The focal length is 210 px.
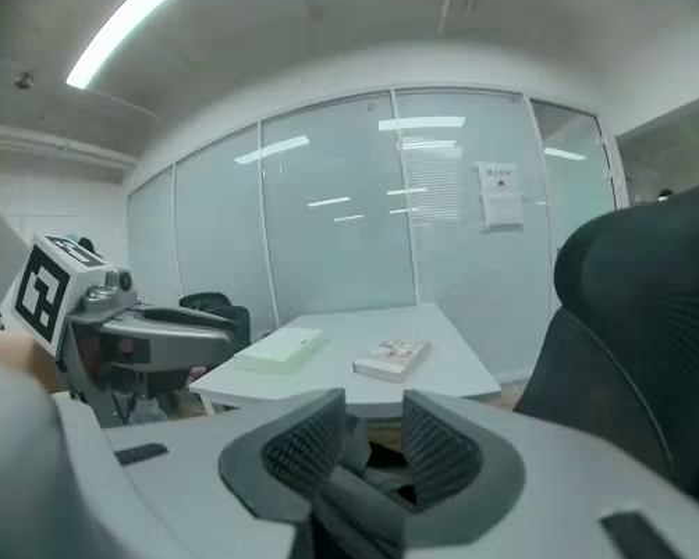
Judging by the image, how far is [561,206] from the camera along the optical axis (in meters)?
1.11

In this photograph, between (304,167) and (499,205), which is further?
(304,167)

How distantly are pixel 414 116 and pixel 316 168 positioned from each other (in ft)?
2.67

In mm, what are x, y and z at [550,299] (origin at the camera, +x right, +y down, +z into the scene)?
(1532, 142, 1173)

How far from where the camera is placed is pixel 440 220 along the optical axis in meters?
1.31

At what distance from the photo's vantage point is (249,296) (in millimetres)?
1664

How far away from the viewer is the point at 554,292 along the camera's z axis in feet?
3.79

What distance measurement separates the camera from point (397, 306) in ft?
4.69

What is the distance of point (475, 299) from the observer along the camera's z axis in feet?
4.30

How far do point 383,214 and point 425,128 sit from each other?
0.72m

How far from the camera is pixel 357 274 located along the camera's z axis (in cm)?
147.0

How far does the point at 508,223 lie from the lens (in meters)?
1.20

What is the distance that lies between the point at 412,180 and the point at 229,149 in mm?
1588

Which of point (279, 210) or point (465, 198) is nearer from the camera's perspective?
point (465, 198)

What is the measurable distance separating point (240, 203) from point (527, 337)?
8.301 ft

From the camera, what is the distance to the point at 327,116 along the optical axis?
138.4 cm

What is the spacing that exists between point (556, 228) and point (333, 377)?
6.004 ft

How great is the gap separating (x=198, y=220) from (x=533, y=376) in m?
2.38

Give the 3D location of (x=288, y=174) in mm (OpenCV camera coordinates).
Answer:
(-470, -798, 1494)

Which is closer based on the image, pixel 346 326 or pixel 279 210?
pixel 346 326

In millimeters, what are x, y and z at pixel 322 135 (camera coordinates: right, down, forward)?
(-223, -1082, 1410)
